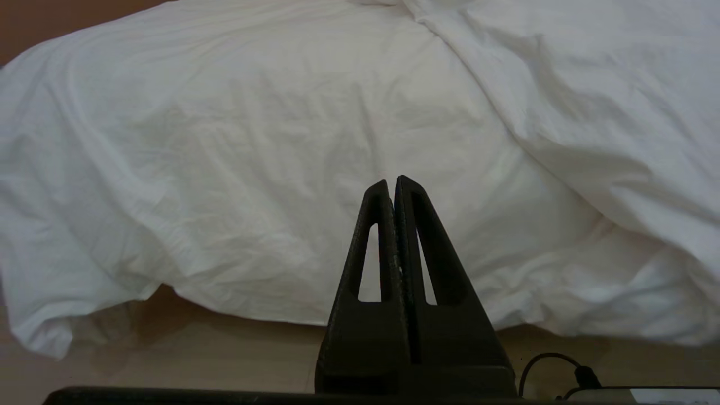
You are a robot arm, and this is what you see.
Along the camera's viewing axis, point (576, 163) is 15 in out.
Seen from the camera, point (322, 197) lies at a depth of 20 in.
How much farther point (383, 19) is than point (354, 202) from the camera: 4 in.
Point (215, 193) sits 20 in from the camera.
